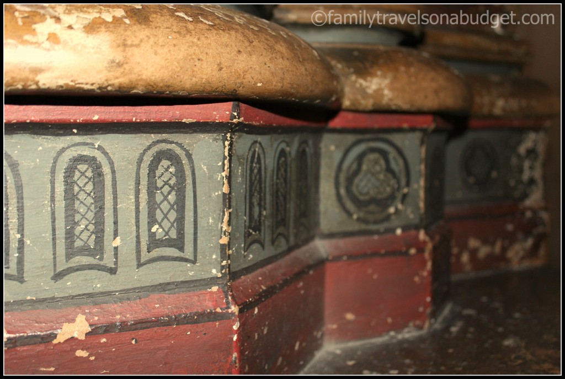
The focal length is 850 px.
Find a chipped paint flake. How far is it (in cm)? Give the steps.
Pixel: (73, 330)
Edges: (52, 341), (88, 323)
Size in pixels = sqrt((88 - 52)^2 + (341 - 323)^2) = 40 px
True size ≈ 2.3 cm
Distance from the camera = focal length * true size / size in pixels = 850 * 2.3 / 40 = 48.9 cm
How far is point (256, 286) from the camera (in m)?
0.548
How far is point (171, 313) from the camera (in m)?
0.506
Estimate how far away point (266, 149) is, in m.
0.564
